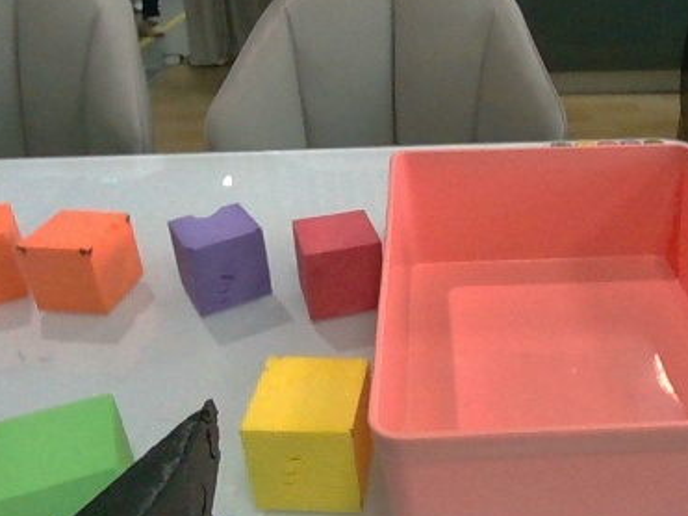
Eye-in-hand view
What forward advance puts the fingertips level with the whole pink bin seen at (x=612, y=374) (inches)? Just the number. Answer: 12.7
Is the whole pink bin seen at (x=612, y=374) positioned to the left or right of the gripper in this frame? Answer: right
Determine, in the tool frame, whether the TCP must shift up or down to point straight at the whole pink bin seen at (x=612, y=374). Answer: down
